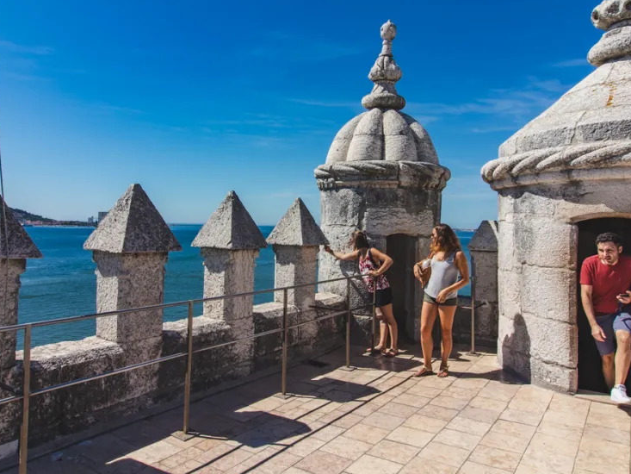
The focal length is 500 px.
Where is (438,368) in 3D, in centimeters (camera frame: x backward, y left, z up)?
(-616, -149, -158)

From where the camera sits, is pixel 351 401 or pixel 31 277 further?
pixel 31 277

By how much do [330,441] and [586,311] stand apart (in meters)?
2.78

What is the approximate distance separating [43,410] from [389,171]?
5.20 metres

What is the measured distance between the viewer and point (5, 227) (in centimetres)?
344

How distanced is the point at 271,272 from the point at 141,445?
1658 inches

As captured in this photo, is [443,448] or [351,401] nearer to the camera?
[443,448]

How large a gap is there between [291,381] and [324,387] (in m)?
0.40

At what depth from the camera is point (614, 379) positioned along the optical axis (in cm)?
503

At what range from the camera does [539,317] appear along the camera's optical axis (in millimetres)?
5295

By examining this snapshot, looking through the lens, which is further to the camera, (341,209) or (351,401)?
(341,209)

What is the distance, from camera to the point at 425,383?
553cm

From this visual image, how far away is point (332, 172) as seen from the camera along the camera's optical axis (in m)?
7.63

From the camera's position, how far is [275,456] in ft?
12.1

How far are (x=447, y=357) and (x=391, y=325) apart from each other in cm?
111

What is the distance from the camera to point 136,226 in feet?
13.9

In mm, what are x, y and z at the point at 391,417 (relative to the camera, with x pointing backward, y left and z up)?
(-4503, -666, -1582)

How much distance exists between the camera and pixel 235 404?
15.6 feet

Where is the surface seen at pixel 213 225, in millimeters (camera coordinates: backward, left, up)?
(-5412, 1111, 131)

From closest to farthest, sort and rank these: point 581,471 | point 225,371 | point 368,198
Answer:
point 581,471 → point 225,371 → point 368,198

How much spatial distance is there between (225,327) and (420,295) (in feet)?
12.8

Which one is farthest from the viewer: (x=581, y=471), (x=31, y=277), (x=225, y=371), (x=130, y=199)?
(x=31, y=277)

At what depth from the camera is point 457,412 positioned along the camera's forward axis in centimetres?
467
